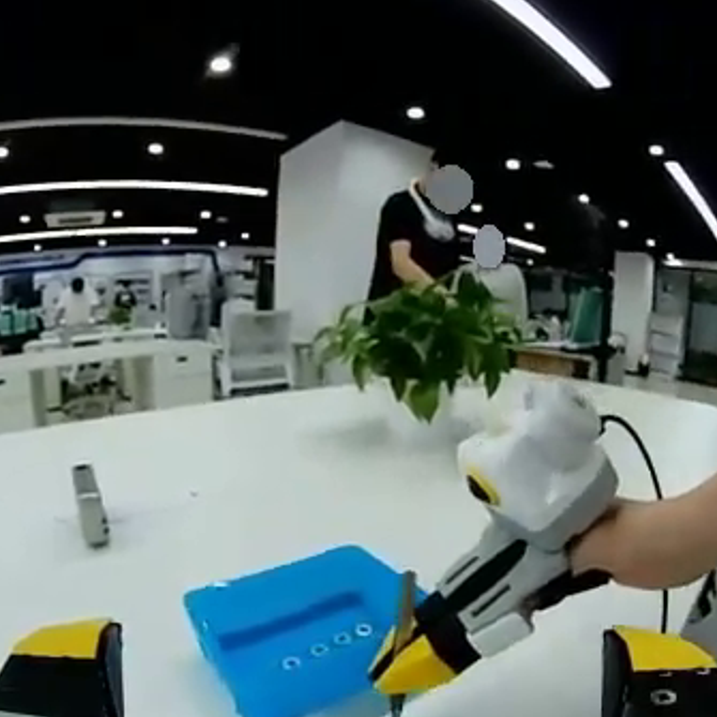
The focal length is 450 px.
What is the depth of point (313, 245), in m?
3.33
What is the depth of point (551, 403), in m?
0.21
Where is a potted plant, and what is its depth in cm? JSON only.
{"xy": [424, 337], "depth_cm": 74.3}
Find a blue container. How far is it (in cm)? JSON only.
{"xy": [292, 634], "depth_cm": 34.0}
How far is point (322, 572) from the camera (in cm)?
37.8
